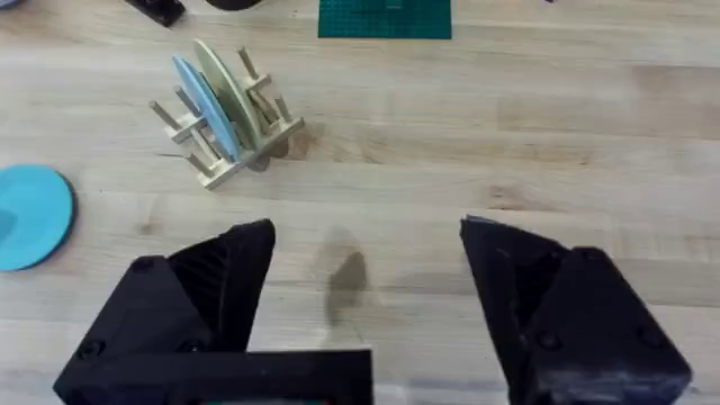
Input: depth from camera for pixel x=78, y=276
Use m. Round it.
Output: 0.43 m
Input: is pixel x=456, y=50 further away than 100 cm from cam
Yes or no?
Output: no
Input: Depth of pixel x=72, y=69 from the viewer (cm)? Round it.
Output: 49 cm
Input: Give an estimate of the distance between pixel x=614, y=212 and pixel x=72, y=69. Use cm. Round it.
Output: 64 cm
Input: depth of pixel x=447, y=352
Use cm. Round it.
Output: 40 cm
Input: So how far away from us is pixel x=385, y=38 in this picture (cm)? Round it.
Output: 49 cm
